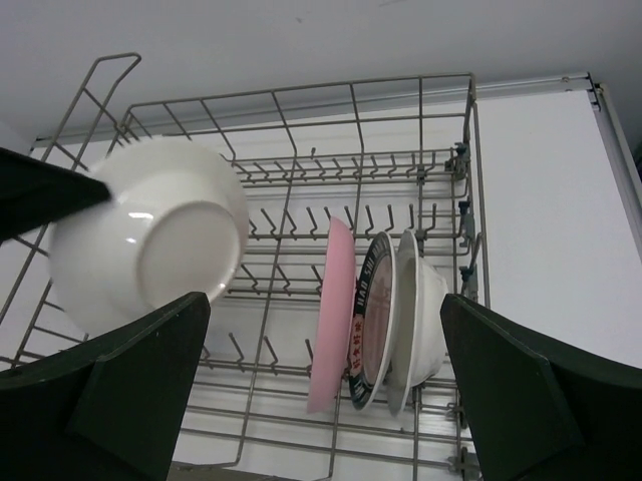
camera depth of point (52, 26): 27 inches
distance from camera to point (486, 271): 14 inches
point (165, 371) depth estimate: 4 inches
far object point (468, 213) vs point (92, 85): point (92, 85)
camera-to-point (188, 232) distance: 12 inches
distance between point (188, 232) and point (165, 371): 8 inches
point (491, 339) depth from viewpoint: 4 inches
